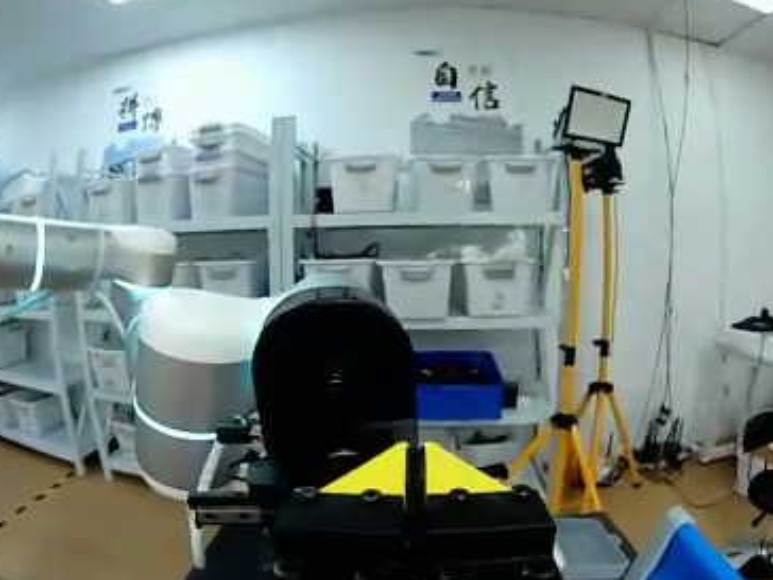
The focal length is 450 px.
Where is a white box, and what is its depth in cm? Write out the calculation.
Position in the image: (417, 287)
Edges: (385, 290), (449, 290)
Span in the image = 449 - 385 = 64 px
True span ≈ 24.4 cm
Distance from the camera = focal length * true span / span in the image = 450 * 24.4 / 64 = 171.6 cm
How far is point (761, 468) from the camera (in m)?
1.534
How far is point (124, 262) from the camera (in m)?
0.545
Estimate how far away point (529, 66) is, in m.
2.246
